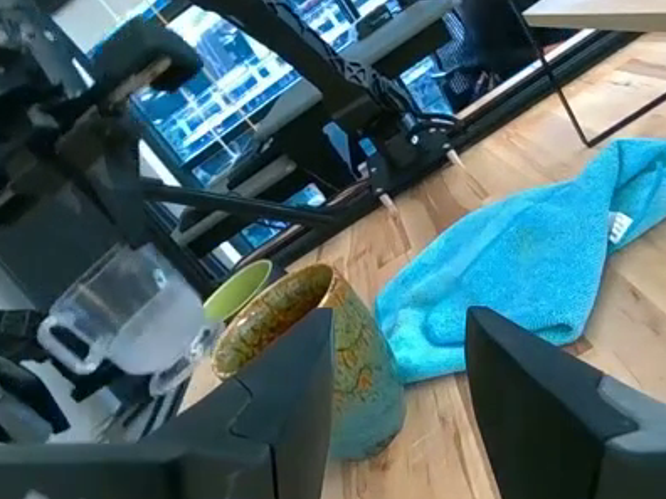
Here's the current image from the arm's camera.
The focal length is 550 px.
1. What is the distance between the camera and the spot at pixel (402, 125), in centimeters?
74.9 centimeters
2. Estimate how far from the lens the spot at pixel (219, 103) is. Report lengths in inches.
137.7 inches
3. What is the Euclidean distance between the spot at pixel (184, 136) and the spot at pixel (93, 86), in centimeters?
341.2 centimeters
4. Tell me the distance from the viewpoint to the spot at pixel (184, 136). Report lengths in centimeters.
356.3 centimeters
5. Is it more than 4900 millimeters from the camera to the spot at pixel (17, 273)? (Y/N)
N
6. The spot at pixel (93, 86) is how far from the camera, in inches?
12.4 inches
